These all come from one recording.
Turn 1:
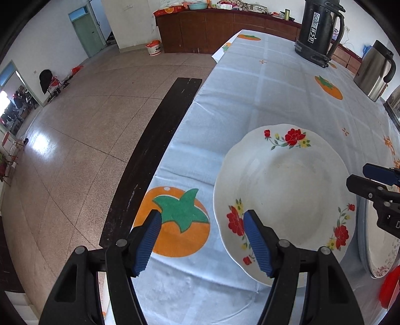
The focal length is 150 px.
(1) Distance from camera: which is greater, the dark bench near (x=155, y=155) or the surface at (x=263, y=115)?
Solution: The dark bench near (x=155, y=155) sits farther back.
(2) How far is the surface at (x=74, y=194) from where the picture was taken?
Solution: I'd say 111.9 centimetres.
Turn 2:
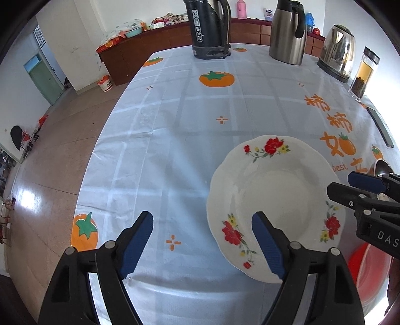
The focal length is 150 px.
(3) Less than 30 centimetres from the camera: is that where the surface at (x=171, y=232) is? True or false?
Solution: true
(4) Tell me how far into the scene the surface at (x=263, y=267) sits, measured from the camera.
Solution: About 12.6 centimetres from the camera.
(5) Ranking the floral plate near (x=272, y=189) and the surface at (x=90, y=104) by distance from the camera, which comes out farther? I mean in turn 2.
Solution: The surface at (x=90, y=104) is the farther one.
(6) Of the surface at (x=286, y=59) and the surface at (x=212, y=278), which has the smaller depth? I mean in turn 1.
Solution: I'd say the surface at (x=212, y=278).
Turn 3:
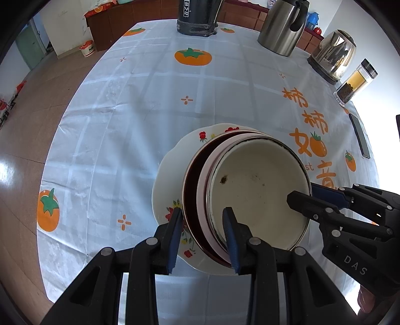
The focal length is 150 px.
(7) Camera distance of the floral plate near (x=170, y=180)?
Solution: Approximately 16.7 centimetres.
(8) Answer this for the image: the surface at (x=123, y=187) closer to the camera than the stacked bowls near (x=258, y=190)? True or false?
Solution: false
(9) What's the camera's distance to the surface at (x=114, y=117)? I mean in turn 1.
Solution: Its depth is about 146.0 centimetres.
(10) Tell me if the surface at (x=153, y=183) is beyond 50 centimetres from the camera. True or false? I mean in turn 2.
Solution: false
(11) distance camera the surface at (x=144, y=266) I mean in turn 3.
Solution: I'd say 5.7 centimetres.
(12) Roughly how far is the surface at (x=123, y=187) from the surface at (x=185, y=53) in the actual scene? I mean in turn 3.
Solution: My estimate is 33.5 centimetres.
